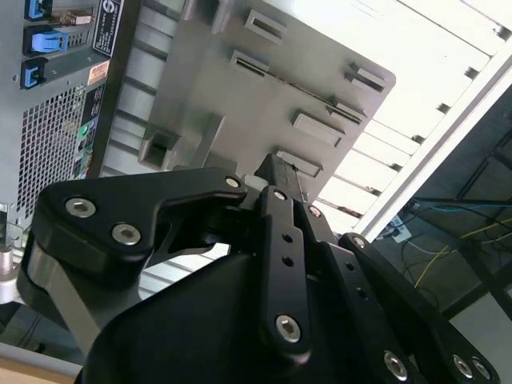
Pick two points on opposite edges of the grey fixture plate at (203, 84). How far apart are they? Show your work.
Real size ≈ 21.7 cm
Edges: (165, 68), (363, 130)
Size in pixels = √((363 − 165)² + (130 − 68)²) = 207 px
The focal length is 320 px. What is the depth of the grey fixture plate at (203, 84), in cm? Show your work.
Depth = focal length × real size ÷ size in pixels = 320 × 21.7 ÷ 207 = 33.5 cm
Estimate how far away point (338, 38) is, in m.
0.30
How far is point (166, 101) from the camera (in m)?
0.34
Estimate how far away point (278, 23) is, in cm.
27.3
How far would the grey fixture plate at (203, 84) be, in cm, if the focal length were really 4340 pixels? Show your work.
Depth = focal length × real size ÷ size in pixels = 4340 × 21.7 ÷ 207 = 455.0 cm
